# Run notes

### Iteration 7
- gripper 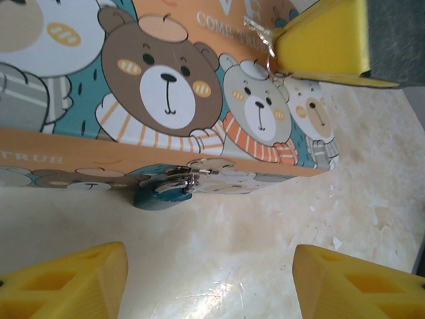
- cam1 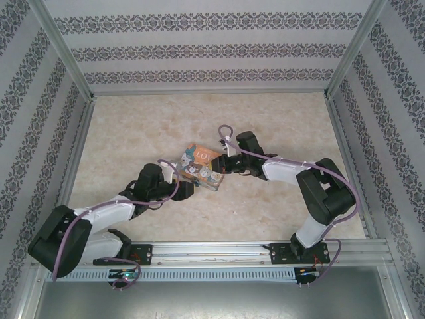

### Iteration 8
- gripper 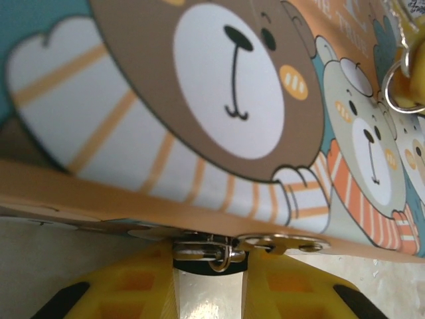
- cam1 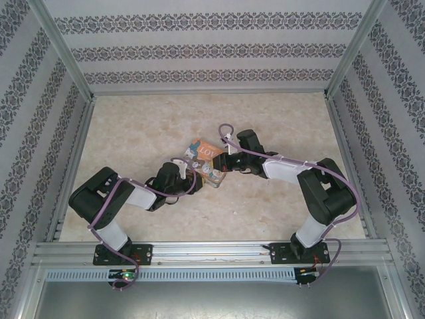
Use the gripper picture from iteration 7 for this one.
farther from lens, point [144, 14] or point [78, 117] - Point [144, 14].
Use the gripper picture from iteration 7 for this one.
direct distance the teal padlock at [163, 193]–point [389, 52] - 4.7 inches.
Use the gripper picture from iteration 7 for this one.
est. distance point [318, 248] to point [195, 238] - 3.6 inches.
